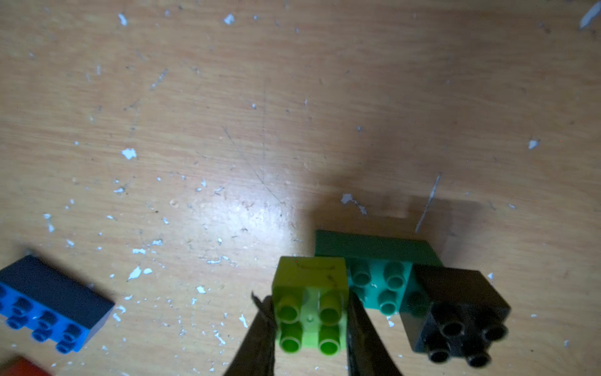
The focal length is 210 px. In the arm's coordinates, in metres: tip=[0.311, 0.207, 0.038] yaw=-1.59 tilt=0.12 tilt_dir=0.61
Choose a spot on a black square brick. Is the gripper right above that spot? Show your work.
Black square brick: at (461, 309)
Going straight down, the gripper lands at: (305, 306)
Offset right in the picture ~ 0.062 m
Offset up in the picture ~ 0.009 m
Picture right, in the arm's axes = (cos(yaw), sin(yaw)) = (cos(-1.59), sin(-1.59)) = (-0.019, -1.000)
Picture up, in the arm's axes = (-sin(yaw), cos(yaw)) = (1.000, -0.019)
Move = offset right * picture right + offset up * picture up = 0.062 * (-0.019, -1.000) + 0.009 * (1.000, -0.019) = (0.008, -0.062) m
New position = tip + move = (0.311, 0.207) + (0.008, -0.062) = (0.319, 0.145) m
Length of the move = sqrt(0.008**2 + (-0.062)**2) = 0.063 m
Lined up (within 0.02 m)? 0.063 >= 0.02, so no
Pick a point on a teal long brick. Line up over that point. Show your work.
Teal long brick: at (378, 279)
Going straight down, the gripper lands at: (305, 306)
Offset right in the picture ~ 0.035 m
Offset up in the picture ~ 0.005 m
Picture right, in the arm's axes = (cos(yaw), sin(yaw)) = (cos(-1.59), sin(-1.59)) = (-0.019, -1.000)
Picture up, in the arm's axes = (-sin(yaw), cos(yaw)) = (1.000, -0.019)
Move = offset right * picture right + offset up * picture up = 0.035 * (-0.019, -1.000) + 0.005 * (1.000, -0.019) = (0.004, -0.035) m
New position = tip + move = (0.311, 0.207) + (0.004, -0.035) = (0.315, 0.172) m
Length of the move = sqrt(0.004**2 + (-0.035)**2) = 0.035 m
Lined up before moving (within 0.02 m)? 0.035 >= 0.02, so no
